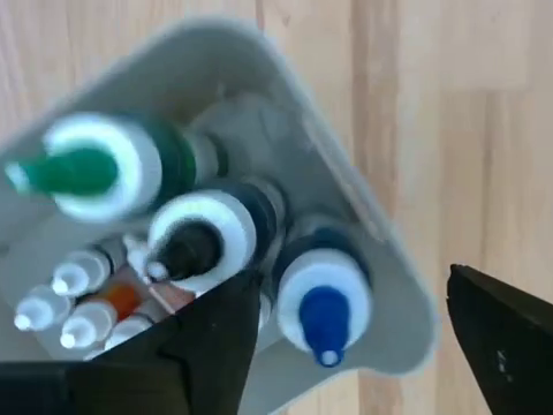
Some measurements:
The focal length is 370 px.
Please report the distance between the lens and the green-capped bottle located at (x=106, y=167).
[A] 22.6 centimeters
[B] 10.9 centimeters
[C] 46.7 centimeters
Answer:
B
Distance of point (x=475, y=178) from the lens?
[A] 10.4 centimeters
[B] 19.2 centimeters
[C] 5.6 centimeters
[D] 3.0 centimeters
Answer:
B
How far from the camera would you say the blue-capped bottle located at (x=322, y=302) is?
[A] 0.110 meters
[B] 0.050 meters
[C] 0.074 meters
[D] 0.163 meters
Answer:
A
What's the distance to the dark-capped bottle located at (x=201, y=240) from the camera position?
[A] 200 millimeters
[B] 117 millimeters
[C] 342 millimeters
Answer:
B
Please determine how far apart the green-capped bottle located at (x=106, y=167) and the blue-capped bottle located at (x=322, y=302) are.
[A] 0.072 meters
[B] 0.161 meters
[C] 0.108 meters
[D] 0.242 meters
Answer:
A
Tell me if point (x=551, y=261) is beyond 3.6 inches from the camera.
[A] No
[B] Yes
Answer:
B
